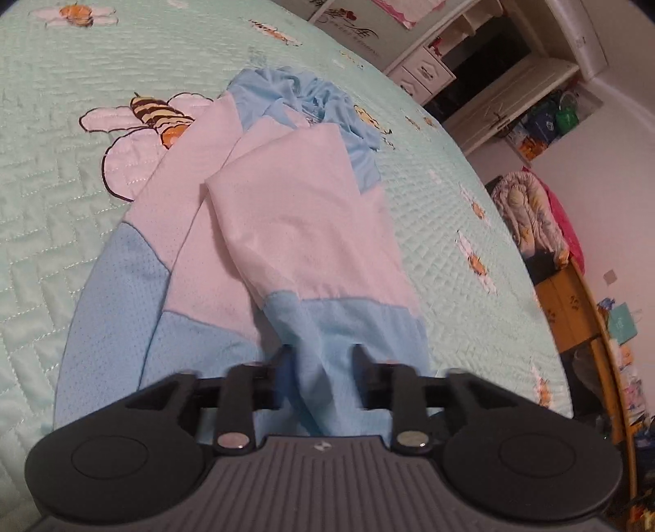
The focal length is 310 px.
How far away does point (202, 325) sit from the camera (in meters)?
0.143

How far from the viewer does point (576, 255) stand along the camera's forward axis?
3.888 feet

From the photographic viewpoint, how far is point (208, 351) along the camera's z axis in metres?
0.138

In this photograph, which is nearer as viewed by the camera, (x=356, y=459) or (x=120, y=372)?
(x=356, y=459)

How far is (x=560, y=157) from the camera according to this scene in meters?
1.741

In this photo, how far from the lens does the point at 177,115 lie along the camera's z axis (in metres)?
0.212

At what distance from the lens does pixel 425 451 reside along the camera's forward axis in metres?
0.055

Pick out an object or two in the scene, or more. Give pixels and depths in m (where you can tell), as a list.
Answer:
- stitched bee (159, 114): 0.198 m
- mint quilted bedspread (61, 204)
- garment (286, 228): 0.208 m

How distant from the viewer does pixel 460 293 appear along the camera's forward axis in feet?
1.286

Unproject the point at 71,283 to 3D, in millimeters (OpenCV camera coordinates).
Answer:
(-121, 2, 111)

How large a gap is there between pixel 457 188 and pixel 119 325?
0.829 m

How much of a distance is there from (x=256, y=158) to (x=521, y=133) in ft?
9.388

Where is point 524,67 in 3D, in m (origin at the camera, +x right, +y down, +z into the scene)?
(1.980, -2.068, 1.958)

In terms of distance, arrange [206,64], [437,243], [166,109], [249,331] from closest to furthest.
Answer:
[249,331] → [166,109] → [206,64] → [437,243]

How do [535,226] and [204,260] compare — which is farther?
[535,226]

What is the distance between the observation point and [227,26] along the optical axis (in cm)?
39.5

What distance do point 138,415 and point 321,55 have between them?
841mm

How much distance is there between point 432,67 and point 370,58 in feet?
1.485
